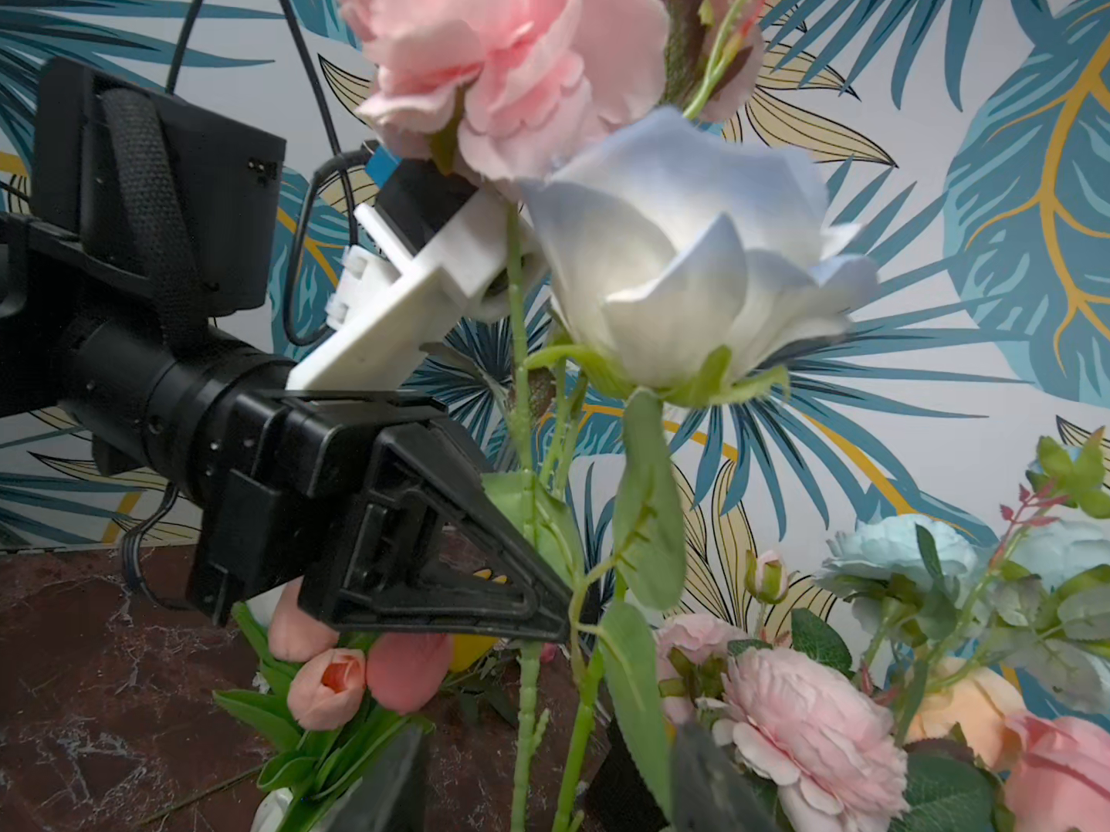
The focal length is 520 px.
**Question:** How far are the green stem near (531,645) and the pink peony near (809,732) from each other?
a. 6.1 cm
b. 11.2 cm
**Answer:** b

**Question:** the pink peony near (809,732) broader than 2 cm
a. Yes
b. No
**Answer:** a

